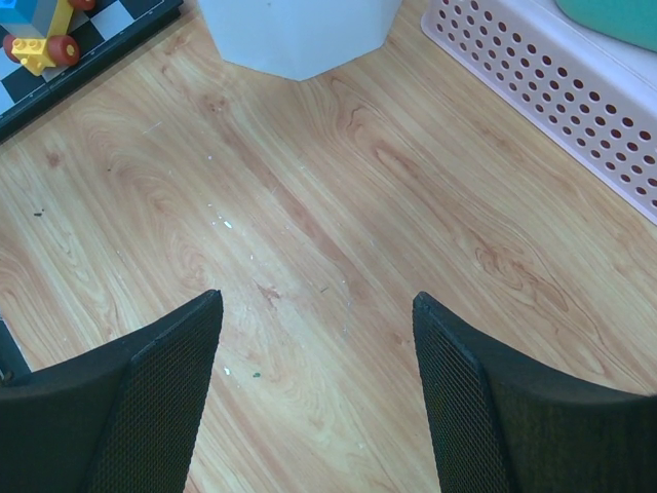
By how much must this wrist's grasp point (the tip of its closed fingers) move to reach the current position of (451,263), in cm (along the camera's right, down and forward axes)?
(10.5, -0.5, 21.2)

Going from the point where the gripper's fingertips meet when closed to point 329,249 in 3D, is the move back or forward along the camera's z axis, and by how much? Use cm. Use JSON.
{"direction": "forward", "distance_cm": 22.8}

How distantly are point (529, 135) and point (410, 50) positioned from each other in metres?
0.137

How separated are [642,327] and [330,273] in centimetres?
24.4

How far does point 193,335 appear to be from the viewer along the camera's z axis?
11.9 cm

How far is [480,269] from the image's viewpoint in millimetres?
357

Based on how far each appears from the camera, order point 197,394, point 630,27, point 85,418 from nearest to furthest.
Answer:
point 85,418
point 197,394
point 630,27

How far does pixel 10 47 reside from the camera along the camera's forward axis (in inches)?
16.34

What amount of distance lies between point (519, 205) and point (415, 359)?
15.5 cm

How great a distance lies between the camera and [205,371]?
129 mm

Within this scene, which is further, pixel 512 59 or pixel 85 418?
pixel 512 59

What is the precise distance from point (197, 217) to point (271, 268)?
85 mm

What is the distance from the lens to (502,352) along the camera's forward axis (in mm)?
93

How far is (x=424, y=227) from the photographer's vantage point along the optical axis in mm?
372

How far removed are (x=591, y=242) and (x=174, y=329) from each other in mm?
351

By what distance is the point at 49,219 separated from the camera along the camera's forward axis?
41.8 centimetres

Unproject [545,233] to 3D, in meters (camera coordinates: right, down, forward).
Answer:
(0.178, -0.010, 0.358)

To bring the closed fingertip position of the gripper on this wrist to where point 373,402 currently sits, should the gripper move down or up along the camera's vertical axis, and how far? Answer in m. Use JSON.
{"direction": "down", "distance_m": 0.102}

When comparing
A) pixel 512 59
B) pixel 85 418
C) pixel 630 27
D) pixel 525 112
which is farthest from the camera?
pixel 525 112

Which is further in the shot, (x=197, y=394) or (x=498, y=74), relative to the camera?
(x=498, y=74)

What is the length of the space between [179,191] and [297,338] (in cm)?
17.5

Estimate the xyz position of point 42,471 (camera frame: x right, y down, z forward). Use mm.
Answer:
(-39, 31, 61)

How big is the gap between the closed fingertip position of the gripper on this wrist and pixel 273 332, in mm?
226

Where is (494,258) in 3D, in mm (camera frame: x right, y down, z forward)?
(135, 10, 358)

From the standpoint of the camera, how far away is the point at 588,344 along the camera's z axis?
332mm

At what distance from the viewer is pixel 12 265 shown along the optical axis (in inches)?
16.15

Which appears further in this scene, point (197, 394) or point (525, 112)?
point (525, 112)
